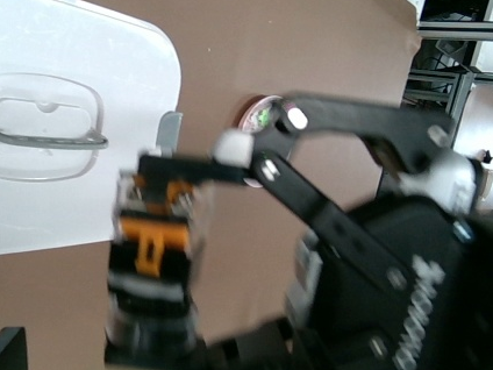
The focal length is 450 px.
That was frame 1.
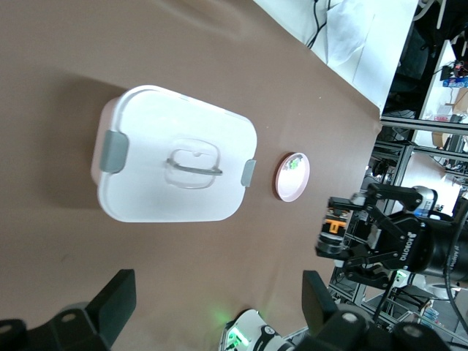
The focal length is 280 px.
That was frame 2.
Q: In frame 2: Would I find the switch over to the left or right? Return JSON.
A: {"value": "right"}
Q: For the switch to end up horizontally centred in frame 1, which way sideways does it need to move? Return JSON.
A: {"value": "right"}
